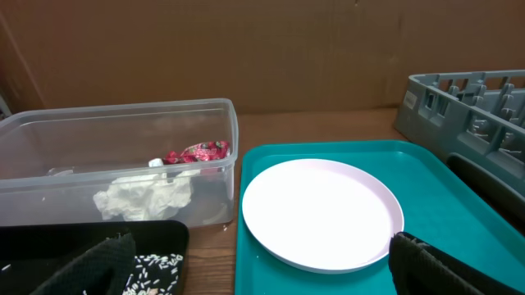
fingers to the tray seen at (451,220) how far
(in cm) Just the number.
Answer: 32.8
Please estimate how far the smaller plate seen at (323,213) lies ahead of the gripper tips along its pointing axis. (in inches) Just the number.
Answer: 7.5
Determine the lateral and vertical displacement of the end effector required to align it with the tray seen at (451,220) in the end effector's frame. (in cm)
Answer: right 23.0; down 14.8
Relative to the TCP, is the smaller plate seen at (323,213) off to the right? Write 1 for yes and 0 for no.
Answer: 1
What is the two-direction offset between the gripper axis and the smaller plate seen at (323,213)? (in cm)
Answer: right 7.5; down 14.6
